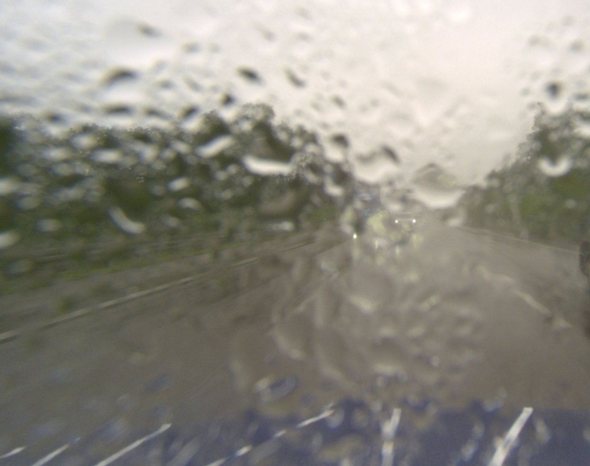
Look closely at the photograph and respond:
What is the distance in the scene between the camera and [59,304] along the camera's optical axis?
9.71m

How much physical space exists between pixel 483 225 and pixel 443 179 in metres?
30.3

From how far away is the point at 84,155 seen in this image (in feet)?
207

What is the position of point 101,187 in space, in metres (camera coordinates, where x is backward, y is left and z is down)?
(-67.97, 27.39, -7.05)

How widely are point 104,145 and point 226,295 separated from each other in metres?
69.5

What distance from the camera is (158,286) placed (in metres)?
11.0

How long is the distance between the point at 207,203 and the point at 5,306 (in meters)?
62.9

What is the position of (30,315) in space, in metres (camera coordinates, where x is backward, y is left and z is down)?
(-8.89, 4.66, 1.50)

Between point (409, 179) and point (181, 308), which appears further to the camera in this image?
point (181, 308)

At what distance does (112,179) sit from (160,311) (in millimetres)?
70024

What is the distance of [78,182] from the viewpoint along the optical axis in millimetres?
64649

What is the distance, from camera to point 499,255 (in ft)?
39.2

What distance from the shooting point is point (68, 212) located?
25477 mm

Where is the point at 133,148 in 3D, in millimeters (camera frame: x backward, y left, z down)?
(-74020, 25437, -14503)

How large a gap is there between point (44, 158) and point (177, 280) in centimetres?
6227

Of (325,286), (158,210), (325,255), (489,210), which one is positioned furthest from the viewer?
(158,210)

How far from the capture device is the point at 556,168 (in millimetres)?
63673

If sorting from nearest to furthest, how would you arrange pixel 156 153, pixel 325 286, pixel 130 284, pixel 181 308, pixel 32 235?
pixel 181 308, pixel 325 286, pixel 130 284, pixel 32 235, pixel 156 153

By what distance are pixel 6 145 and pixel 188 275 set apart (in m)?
61.1

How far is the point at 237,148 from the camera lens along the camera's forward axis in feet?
213

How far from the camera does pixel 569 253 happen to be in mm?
6207

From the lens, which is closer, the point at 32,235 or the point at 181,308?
the point at 181,308
